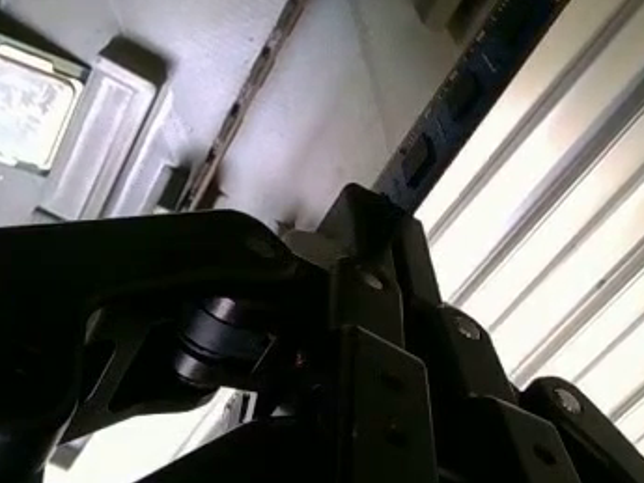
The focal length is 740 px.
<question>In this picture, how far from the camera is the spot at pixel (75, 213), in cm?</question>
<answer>The depth is 21.7 centimeters.</answer>
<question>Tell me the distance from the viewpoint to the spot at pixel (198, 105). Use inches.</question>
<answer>Roughly 8.2 inches.</answer>
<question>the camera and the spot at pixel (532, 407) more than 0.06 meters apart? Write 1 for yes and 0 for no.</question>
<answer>1</answer>
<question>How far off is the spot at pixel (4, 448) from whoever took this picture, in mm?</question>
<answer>Roughly 67 millimeters.</answer>
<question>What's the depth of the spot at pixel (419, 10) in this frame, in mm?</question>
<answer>That's 195 millimeters.</answer>
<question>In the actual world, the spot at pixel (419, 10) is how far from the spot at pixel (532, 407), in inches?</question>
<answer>Looks like 4.7 inches.</answer>
